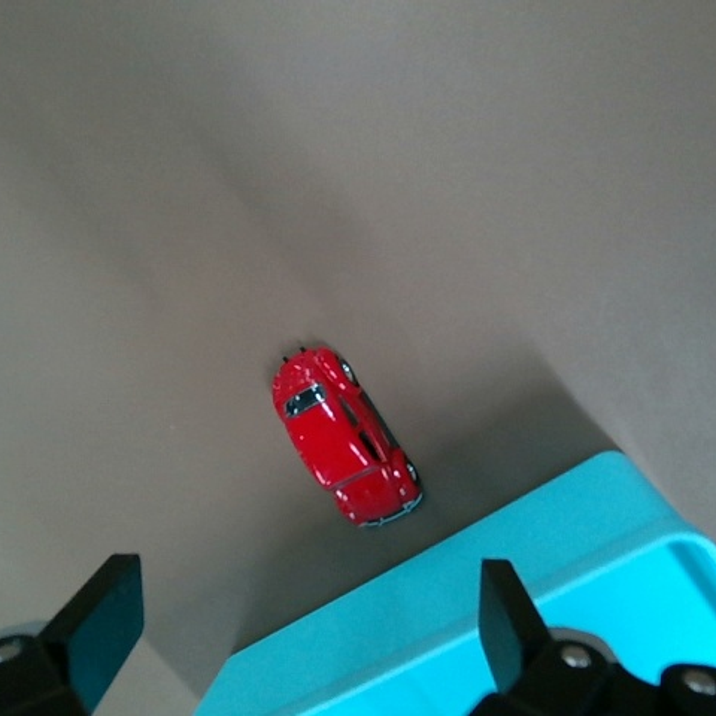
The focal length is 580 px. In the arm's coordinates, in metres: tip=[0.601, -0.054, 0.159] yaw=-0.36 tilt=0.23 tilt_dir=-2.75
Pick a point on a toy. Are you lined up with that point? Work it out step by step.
Toy: at (342, 439)
Spot straight below the gripper: (378, 394)
Gap right in the picture ≈ -0.017 m
Gap up in the picture ≈ -0.020 m
Picture right, in the arm's axes = (cos(yaw), sin(yaw)) = (cos(-0.36), sin(-0.36)) = (0.936, -0.352)
Picture up, in the arm's axes = (-sin(yaw), cos(yaw)) = (0.352, 0.936)
Move = gap right · picture right + gap up · picture up = -0.017 · (0.936, -0.352) + (-0.020) · (0.352, 0.936) = (-0.023, -0.013) m
New position = tip + move = (0.601, -0.054) + (-0.023, -0.013) = (0.578, -0.067) m
Distance to move = √((-0.023)² + (-0.013)²) = 0.026 m
Lined up (within 0.02 m)? 0.026 ≥ 0.02, so no
